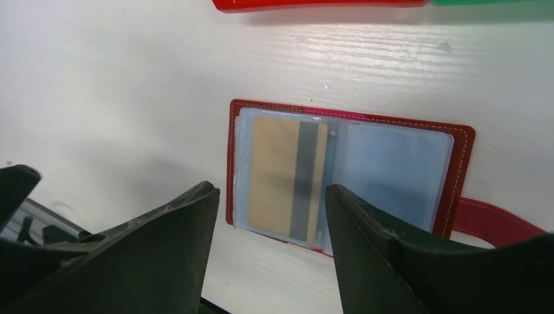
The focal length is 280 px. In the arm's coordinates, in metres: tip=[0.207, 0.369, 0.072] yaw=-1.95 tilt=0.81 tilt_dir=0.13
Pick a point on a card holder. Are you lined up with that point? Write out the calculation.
Card holder: pixel (302, 148)
Where the gripper would land, going straight down: (305, 169)
Offset right in the image ~ -0.003 m
Offset up in the image ~ 0.015 m
Image right, in the arm's axes = (cos(yaw), sin(yaw)) = (cos(-1.95), sin(-1.95)) = (-0.370, -0.929)
Image up, in the arm's axes = (-sin(yaw), cos(yaw)) = (0.929, -0.370)
Move = offset right * image right + offset up * image up = -0.003 * (-0.370, -0.929) + 0.015 * (0.929, -0.370) = (0.015, -0.003) m
Target = tip + move = (0.207, 0.369) + (0.015, -0.003) = (0.222, 0.366) m
Length of the move = sqrt(0.015**2 + (-0.003)**2) = 0.015 m
Lined up (within 0.02 m)? 0.015 < 0.02, so yes
